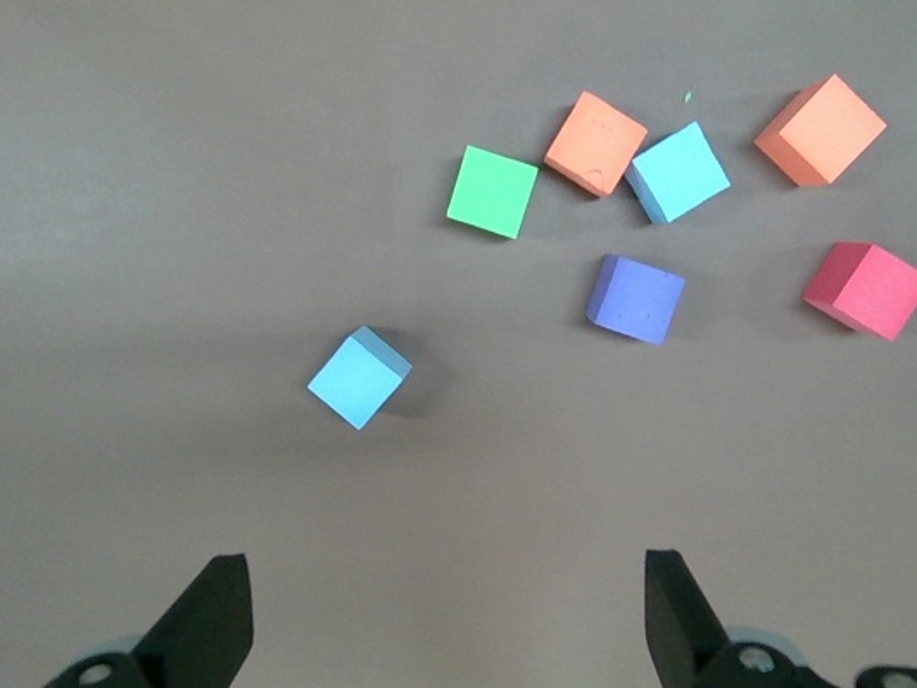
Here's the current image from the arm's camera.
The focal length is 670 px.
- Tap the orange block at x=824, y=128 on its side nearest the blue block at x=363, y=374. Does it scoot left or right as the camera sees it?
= right
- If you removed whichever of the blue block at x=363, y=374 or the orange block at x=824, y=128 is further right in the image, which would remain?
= the blue block
